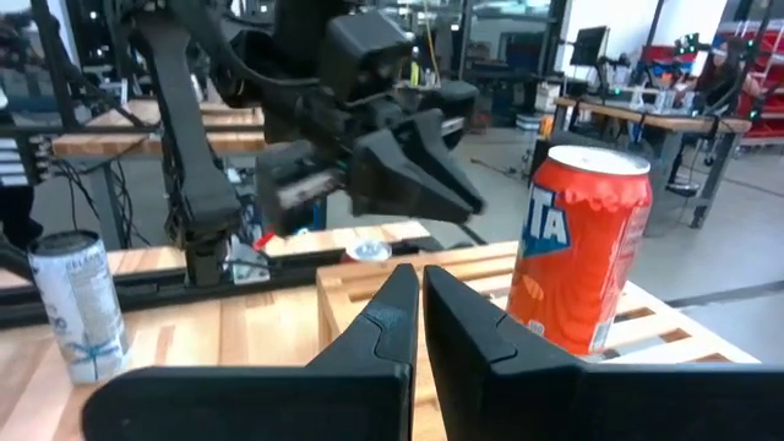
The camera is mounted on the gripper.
Question: Estimate how far the red can at [589, 197] sits to the left or right of the gripper tips. Measure in cm. Roughly is fine.
Answer: 9 centimetres right.

Question: Report the distance the red can at [589, 197] lies ahead of the fingertips along the gripper's heading. Measure in cm. Roughly is fine.
Answer: 10 centimetres from the fingertips.

